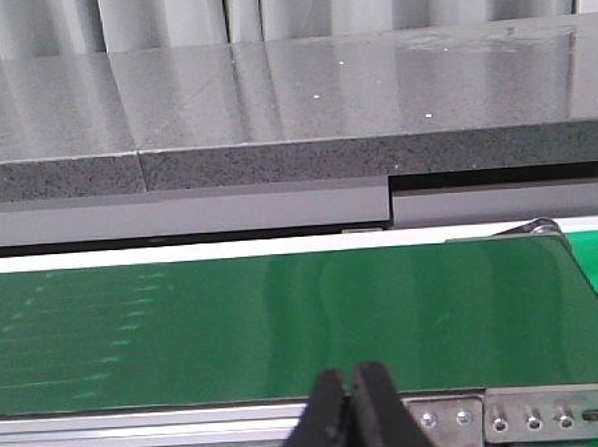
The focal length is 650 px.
> Need depth of pixel column 358, row 425 from the camera. Use cm. Roughly is fine. Digits only.
9
> I'd like to know the distance between pixel column 267, row 248 and pixel column 358, row 425. Use cm. Roughly is fine. Digits only.
52
> Give me the depth of pixel column 168, row 19. Use cm. Roughly is fine. Digits only.
121
> Can you see whether pixel column 373, row 293 or pixel column 65, row 274 is farther from the camera?
pixel column 65, row 274
> How far is pixel column 306, row 262 from where the picture was taken, in cm? Roughly is fine. Digits only.
42
> is pixel column 267, row 248 nearer to camera compared to pixel column 259, row 35
Yes
